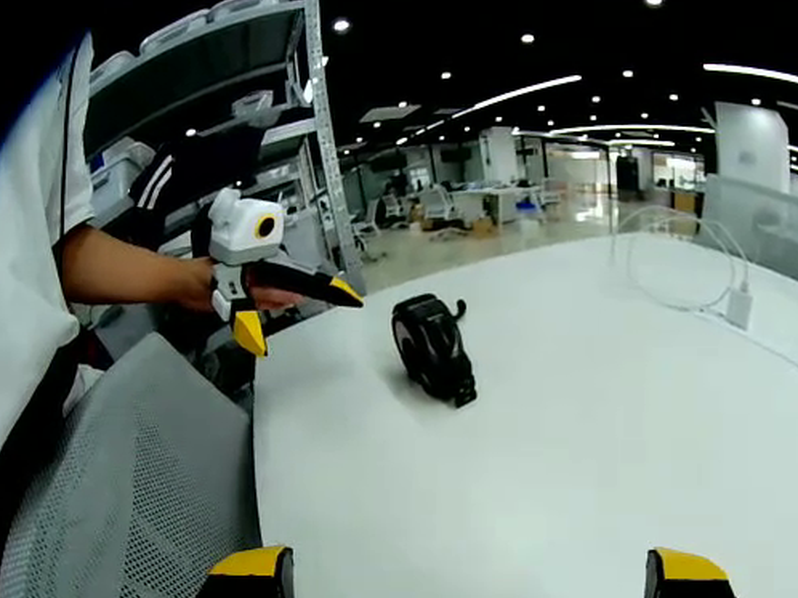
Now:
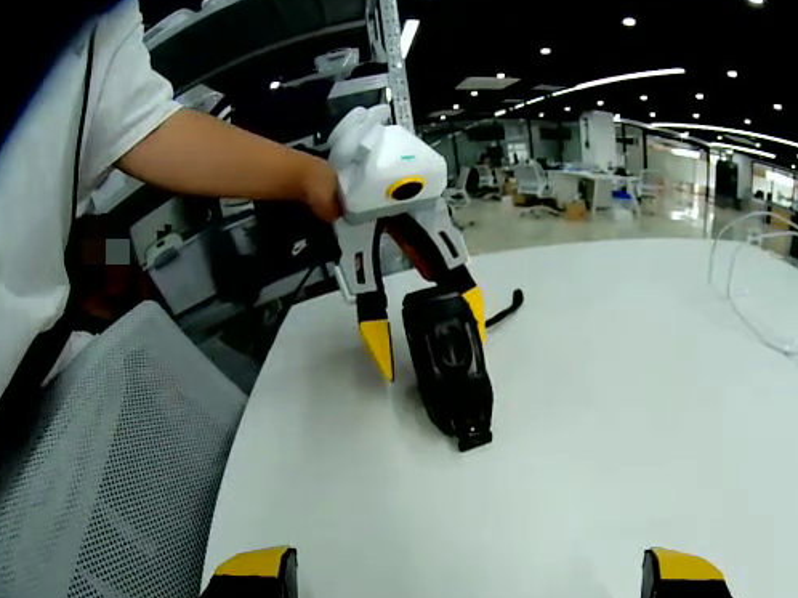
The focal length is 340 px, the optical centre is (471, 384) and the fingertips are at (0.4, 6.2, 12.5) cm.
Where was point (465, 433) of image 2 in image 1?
[458, 393]
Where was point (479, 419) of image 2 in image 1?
[465, 382]
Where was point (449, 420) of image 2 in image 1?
[444, 387]
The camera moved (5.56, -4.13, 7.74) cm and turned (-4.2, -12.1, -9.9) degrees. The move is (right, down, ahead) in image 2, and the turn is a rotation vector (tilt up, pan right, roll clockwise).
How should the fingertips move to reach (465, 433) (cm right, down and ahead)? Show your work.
Same point in image 1: (458, 393)
Lens distortion: small
Corrected for the turn = (458, 393) rotated by (4.2, 12.1, 9.9) degrees = (531, 372)
Disparity in x = 531 - 465 = 66 px
Pixels from centre = 531 - 471 = 60 px
Depth = (focal length × move right - pixels from centre × move ahead) / disparity = (340 × 5.56 - 60 × 7.74) / 66 = (1890.4 - 464.4) / 66 = 1426 / 66 = 21.6 cm
Right of the camera = (x - centre x) × depth / focal length = (465 - 471) × 21.6 / 340 = -0.4 cm
Down from the camera = (y - centre y) × depth / focal length = (433 - 384) × 21.6 / 340 = 3.1 cm
From the fingertips = (right, down, depth) - fingertips = (-0.4, 3.1, 21.6) - (0.4, 6.2, 12.5) = (-0.8, -3.1, 9.1) cm
Is that point where the fingertips would close? no
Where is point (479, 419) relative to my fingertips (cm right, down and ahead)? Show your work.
Same point in image 1: (465, 382)
Lens distortion: small
Corrected for the turn = (465, 382) rotated by (4.2, 12.1, 9.9) degrees = (540, 362)
Disparity in x = 540 - 479 = 61 px
Pixels from centre = 540 - 471 = 69 px
Depth = (focal length × move right - pixels from centre × move ahead) / disparity = (340 × 5.56 - 69 × 7.74) / 61 = (1890.4 - 534.06) / 61 = 1356.34 / 61 = 22.2 cm
Right of the camera = (x - centre x) × depth / focal length = (479 - 471) × 22.2 / 340 = 0.5 cm
Down from the camera = (y - centre y) × depth / focal length = (419 - 384) × 22.2 / 340 = 2.3 cm
From the fingertips = (right, down, depth) - fingertips = (0.5, 2.3, 22.2) - (0.4, 6.2, 12.5) = (0.1, -3.9, 9.7) cm
Is that point where the fingertips would close? no
